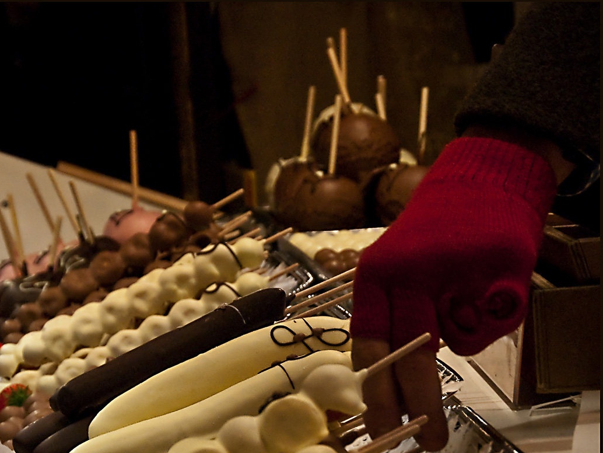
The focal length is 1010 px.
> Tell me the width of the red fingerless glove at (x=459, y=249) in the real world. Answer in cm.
~7.9 cm.
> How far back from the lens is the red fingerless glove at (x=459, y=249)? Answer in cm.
~51.7 cm.
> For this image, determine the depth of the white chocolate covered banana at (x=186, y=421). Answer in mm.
~563 mm.
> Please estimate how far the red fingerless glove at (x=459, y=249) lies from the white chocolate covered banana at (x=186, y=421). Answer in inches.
~7.0 in.
